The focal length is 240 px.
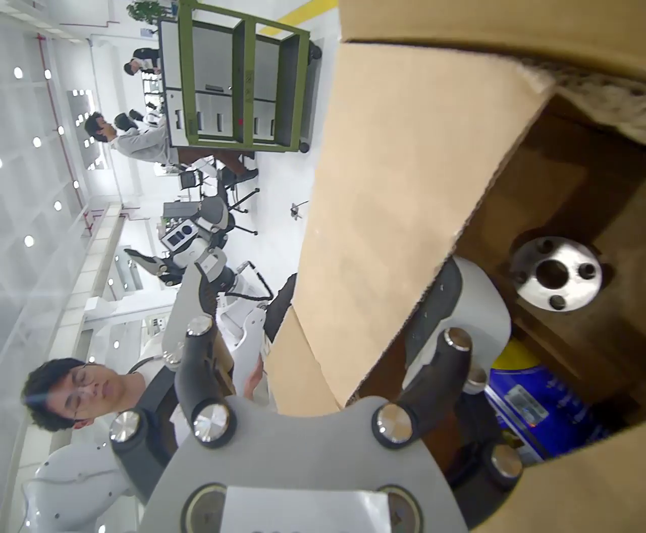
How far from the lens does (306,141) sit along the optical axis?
5.484 ft

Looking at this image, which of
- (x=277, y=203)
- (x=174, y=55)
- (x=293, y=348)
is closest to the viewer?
(x=293, y=348)

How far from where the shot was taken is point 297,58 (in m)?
1.294

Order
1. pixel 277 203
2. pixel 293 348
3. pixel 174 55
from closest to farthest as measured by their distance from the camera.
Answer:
pixel 293 348 < pixel 174 55 < pixel 277 203

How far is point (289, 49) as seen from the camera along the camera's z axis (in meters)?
1.334

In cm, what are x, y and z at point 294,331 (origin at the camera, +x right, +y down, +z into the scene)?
(-1.8, 7.9, 25.6)

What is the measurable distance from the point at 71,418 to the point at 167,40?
183.9cm

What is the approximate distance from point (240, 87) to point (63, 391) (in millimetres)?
1632

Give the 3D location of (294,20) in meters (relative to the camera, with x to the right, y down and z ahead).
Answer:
(-0.103, -1.569, 1.508)

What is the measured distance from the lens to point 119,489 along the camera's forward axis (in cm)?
33.6

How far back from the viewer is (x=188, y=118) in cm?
128.0

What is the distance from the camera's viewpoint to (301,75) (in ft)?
4.372

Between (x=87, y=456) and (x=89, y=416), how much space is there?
415 millimetres

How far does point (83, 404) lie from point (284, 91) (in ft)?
5.747

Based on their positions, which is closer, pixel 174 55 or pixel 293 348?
pixel 293 348

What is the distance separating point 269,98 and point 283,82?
0.541 feet

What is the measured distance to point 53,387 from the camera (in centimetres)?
55.7

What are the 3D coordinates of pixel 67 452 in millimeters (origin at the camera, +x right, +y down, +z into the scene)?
(-360, 291, 318)

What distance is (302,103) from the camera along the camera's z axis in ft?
4.720

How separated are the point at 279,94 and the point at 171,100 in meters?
0.688

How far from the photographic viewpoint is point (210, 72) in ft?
4.661
